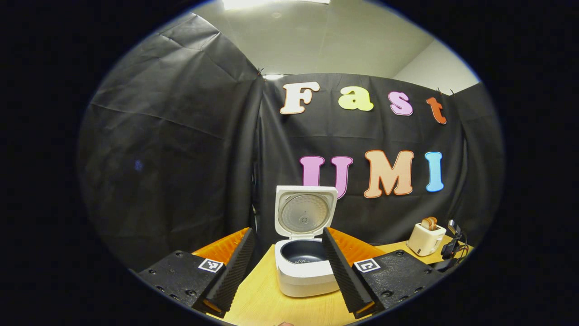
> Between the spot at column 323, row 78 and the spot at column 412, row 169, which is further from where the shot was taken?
The spot at column 323, row 78.
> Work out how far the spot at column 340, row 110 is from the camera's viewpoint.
786 millimeters.
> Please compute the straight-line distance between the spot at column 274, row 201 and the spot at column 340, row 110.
736 millimeters.
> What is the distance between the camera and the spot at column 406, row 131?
642 millimeters.
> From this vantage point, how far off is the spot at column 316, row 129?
828 millimeters.
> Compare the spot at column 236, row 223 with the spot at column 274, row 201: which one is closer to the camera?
The spot at column 236, row 223.
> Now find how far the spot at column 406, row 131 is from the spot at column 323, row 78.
694 millimeters.
